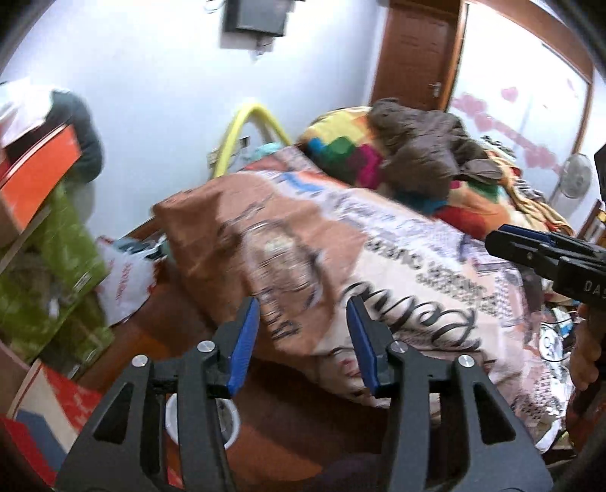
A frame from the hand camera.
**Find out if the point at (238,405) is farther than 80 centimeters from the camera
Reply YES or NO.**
NO

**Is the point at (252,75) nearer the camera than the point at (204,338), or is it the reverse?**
the point at (204,338)

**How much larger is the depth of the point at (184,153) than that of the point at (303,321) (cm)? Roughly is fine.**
62 centimeters

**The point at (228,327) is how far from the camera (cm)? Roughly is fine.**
9 centimeters

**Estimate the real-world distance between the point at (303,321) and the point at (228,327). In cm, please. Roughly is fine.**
31 centimeters

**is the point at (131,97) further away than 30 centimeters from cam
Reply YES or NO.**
YES

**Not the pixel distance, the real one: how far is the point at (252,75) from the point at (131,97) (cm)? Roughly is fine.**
72 centimeters

